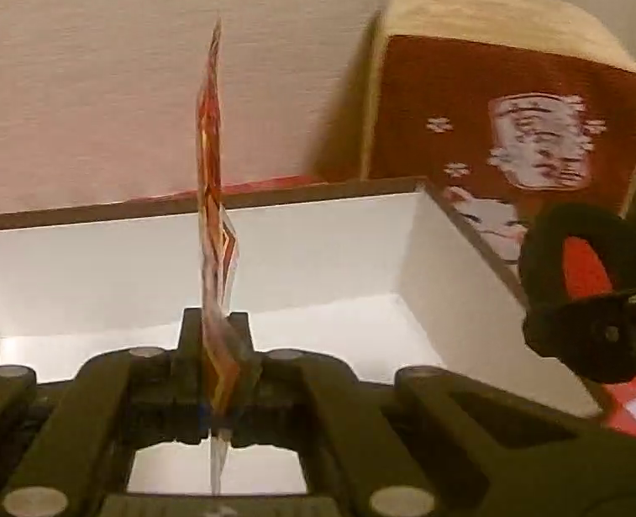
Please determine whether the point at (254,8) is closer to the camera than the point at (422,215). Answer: no
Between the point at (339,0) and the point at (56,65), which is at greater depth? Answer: point at (339,0)
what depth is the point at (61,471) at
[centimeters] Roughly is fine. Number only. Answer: 7
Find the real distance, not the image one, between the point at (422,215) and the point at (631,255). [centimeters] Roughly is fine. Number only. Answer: 25
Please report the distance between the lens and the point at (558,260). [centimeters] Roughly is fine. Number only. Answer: 23
